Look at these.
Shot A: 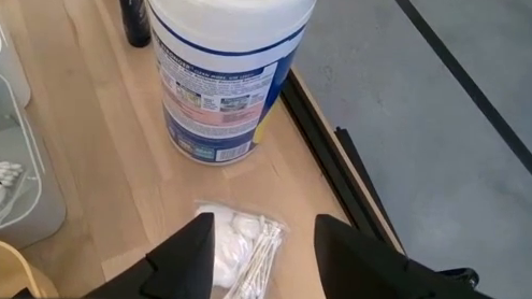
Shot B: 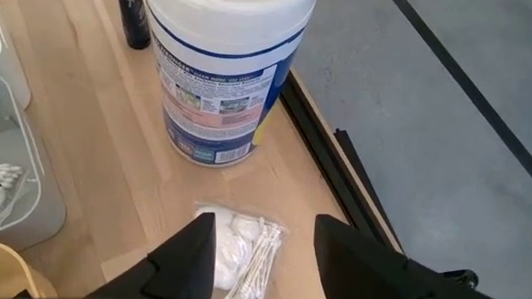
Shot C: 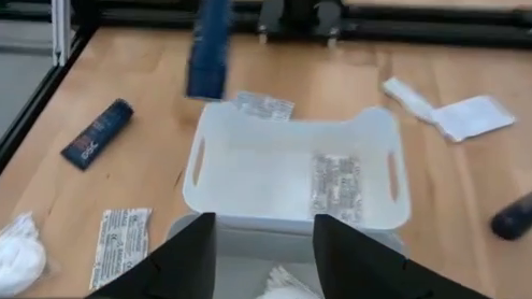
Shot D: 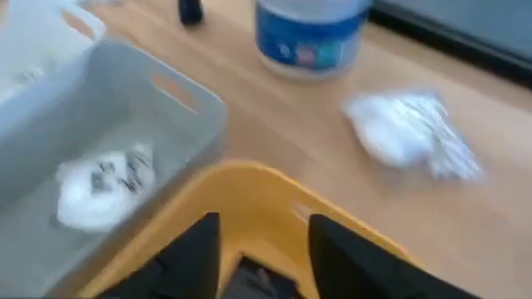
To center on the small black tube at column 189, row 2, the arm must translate left.
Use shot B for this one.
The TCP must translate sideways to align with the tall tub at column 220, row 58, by 0.8 in left.
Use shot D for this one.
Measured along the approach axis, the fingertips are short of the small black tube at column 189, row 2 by 13.2 in.
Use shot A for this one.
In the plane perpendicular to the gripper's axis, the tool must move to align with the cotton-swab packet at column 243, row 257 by 0.2 in left and 5.0 in down.
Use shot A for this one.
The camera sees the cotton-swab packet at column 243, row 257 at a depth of 12.3 in.
